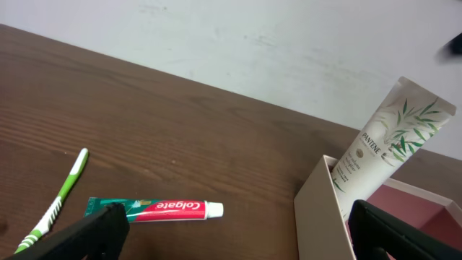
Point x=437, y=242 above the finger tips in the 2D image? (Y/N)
N

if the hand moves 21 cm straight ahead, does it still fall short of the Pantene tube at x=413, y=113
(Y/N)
N

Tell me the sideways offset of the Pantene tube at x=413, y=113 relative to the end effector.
17.4 cm right

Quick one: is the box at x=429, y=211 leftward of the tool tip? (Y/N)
N

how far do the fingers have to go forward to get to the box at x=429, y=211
approximately 17.7 cm

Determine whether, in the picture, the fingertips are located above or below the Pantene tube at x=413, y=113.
below

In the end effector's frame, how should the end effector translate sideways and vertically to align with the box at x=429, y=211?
28.1 cm right, then 17.8 cm down

